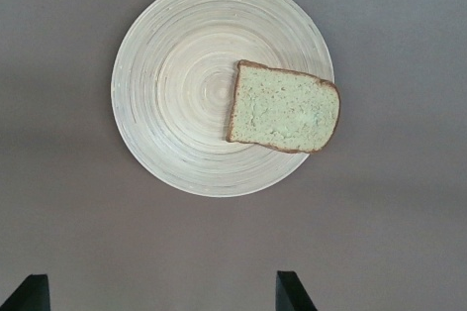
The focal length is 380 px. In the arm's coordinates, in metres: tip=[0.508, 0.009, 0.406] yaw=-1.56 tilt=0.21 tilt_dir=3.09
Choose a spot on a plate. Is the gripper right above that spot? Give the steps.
Plate: at (175, 91)
Going straight down, the gripper lands at: (184, 94)
Offset right in the image ≈ -0.013 m
Offset up in the image ≈ 0.005 m
Image right, in the arm's axes = (cos(yaw), sin(yaw)) = (cos(-1.56), sin(-1.56)) = (0.011, -1.000)
Image up, in the arm's axes = (-sin(yaw), cos(yaw)) = (1.000, 0.011)
Move = offset right × image right + offset up × image up = -0.013 × (0.011, -1.000) + 0.005 × (1.000, 0.011) = (0.005, 0.013) m
New position = tip + move = (0.508, 0.009) + (0.005, 0.013) = (0.513, 0.022) m
Distance to move = √(0.005² + 0.013²) = 0.014 m
Lined up (within 0.02 m)? 0.014 < 0.02, so yes
